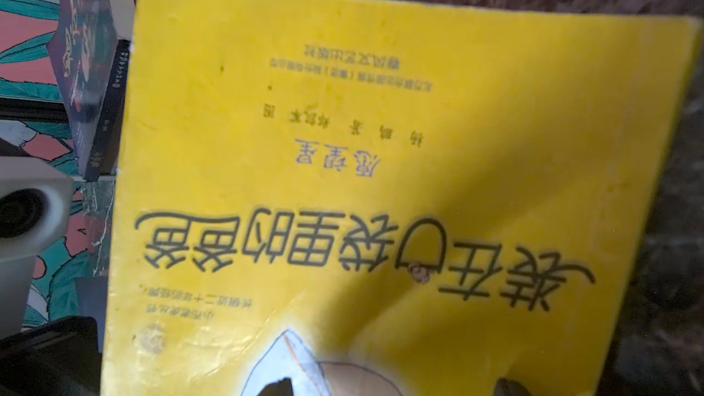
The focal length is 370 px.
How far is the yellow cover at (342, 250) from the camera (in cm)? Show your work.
True size ~ 13.0 cm
Endpoints: (114, 233), (629, 273)
Size in pixels = sqrt((629 - 114)**2 + (273 - 233)**2) = 517 px
Distance from the camera = focal length * true size / size in pixels = 370 * 13.0 / 517 = 9.3 cm
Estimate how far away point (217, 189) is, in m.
0.095
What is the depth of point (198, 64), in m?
0.092
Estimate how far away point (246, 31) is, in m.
0.090
